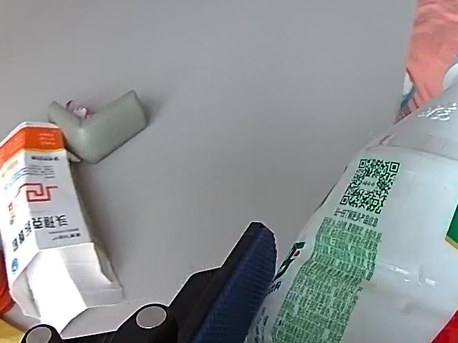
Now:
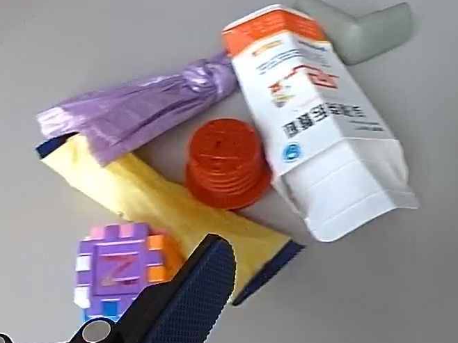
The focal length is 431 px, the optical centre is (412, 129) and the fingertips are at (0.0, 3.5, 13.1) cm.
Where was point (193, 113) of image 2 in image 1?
out of view
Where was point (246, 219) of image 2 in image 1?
[3, 321]
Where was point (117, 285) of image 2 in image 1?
out of view
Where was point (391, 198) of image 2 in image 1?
[83, 298]
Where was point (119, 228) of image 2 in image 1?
out of view
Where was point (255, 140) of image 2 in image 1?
out of view
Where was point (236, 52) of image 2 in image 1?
out of view
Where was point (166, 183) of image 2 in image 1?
out of view
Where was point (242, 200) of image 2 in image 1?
out of view
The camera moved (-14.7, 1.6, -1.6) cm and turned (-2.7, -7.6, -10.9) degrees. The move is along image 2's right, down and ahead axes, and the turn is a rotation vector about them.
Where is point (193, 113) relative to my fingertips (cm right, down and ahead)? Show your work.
Match in image 1: out of view, so can't triangulate
Depth by eye ≈ 21.1 cm
Right of the camera ≈ -11.8 cm
Down from the camera ≈ -0.9 cm
From the fingertips = (right, down, depth) − fingertips = (-11.8, -0.9, 21.1) − (0.0, 3.5, 13.1) = (-11.8, -4.4, 8.0) cm
Between the fingers? no
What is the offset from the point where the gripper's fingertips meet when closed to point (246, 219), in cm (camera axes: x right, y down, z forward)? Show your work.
Match in image 1: (3, 321)
Lens distortion: too large to triangulate
Depth by eye ≈ 18.7 cm
Right of the camera ≈ -7.8 cm
Down from the camera ≈ 4.2 cm
From the fingertips = (right, down, depth) − fingertips = (-7.8, 4.2, 18.7) − (0.0, 3.5, 13.1) = (-7.8, 0.7, 5.6) cm
Between the fingers? no
